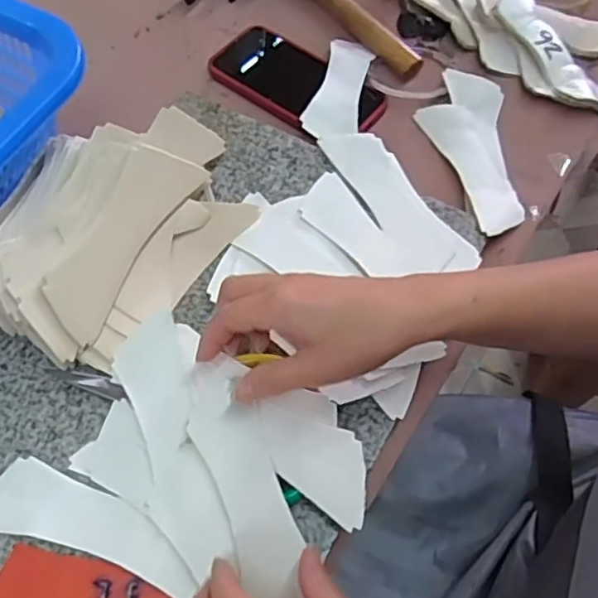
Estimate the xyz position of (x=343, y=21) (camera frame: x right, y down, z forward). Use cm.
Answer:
(4.5, -28.2, 62.7)

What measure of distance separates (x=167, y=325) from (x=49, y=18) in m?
0.243

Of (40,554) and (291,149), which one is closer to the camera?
(40,554)

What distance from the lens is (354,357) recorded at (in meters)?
0.352

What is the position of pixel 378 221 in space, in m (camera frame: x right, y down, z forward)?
(0.064, -0.062, 0.493)

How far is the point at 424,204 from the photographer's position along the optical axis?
50.4 centimetres

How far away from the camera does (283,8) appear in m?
0.642

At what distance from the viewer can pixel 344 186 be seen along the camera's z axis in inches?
20.05

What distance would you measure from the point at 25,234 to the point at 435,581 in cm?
42.7

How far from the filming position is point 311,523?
15.45 inches

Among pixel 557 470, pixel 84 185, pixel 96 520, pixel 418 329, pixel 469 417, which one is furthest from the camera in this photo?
pixel 469 417

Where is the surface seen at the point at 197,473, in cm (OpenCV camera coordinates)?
(-6.2, 10.7, 38.1)

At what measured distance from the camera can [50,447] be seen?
0.411 metres

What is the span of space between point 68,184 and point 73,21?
26.1cm

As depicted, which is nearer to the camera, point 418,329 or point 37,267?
point 418,329

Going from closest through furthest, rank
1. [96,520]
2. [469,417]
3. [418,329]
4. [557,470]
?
[418,329] → [96,520] → [557,470] → [469,417]

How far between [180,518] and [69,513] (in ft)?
0.238

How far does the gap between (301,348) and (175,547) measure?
146 millimetres

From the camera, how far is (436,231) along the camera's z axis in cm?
49.2

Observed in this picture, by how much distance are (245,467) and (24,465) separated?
5.69 inches

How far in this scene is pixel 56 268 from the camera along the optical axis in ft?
1.371

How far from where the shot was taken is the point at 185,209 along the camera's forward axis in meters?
0.480

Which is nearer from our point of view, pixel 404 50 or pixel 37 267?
pixel 37 267
